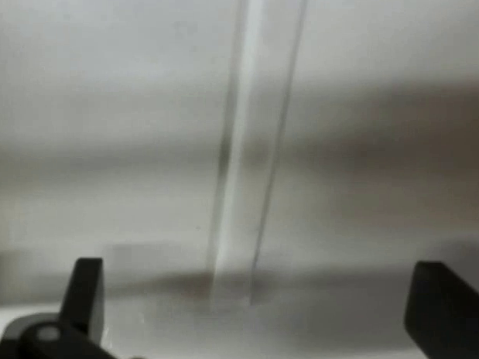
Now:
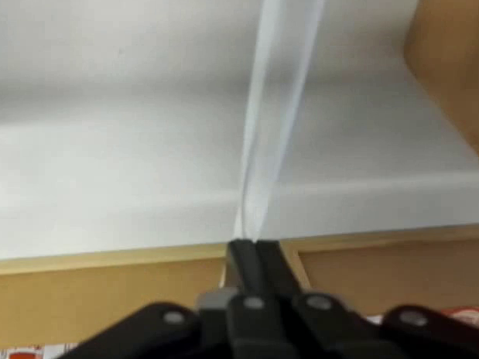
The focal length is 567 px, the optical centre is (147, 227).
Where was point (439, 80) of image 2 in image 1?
out of view
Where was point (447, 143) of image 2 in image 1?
out of view
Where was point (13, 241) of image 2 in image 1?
out of view
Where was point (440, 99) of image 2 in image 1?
out of view
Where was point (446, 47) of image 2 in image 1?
out of view
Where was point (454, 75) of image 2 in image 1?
out of view
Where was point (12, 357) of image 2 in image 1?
out of view
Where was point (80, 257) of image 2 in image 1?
out of view
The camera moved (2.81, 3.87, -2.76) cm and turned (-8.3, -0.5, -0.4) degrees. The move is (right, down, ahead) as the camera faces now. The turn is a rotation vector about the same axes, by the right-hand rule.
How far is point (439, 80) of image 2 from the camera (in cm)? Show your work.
Same point in image 1: out of view, so can't triangulate
Depth ~ 20.4 cm
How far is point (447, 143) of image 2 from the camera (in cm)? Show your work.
Same point in image 1: out of view, so can't triangulate
Depth ~ 26.1 cm
